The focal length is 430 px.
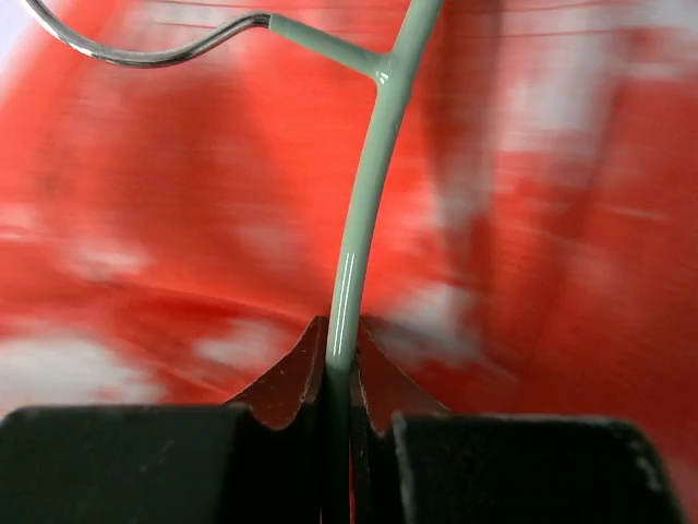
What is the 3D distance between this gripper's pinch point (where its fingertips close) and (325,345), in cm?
3.7

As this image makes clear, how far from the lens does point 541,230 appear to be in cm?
13.8

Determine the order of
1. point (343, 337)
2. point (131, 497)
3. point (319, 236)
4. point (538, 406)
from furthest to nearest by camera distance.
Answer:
point (319, 236), point (538, 406), point (343, 337), point (131, 497)

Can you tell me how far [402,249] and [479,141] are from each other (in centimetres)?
4.5

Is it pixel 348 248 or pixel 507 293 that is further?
pixel 507 293

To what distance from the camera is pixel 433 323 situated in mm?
141

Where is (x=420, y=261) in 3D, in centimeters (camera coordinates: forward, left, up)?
(14.6, -2.4, 0.1)

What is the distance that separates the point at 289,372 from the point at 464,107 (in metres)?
0.108

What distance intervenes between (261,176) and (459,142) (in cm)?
7.3

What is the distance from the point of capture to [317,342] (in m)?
0.115

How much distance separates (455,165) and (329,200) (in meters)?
0.046

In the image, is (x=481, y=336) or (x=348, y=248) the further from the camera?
(x=481, y=336)

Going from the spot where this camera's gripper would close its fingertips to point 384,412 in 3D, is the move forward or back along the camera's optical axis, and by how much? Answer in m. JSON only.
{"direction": "back", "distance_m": 0.077}

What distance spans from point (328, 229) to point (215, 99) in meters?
0.070

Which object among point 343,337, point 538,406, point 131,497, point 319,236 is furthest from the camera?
point 319,236

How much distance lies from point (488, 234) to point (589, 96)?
0.177 ft

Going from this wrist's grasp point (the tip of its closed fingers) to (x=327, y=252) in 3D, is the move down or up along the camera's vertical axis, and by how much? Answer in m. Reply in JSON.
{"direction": "up", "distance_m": 0.025}

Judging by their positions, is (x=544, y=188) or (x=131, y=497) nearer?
(x=131, y=497)

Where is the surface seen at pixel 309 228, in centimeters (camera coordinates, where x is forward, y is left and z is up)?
(15.5, 1.4, 1.3)

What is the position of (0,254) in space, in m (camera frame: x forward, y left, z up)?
(0.177, 0.146, 0.004)

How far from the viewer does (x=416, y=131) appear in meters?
0.150

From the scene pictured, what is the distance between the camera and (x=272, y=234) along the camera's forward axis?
15.7 cm

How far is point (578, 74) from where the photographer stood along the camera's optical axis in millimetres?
136

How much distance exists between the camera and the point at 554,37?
137mm

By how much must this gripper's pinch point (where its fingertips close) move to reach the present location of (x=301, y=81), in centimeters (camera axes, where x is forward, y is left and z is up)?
(1.1, 1.4, 8.9)

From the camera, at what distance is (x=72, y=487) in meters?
0.030

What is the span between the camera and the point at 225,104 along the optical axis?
6.50 inches
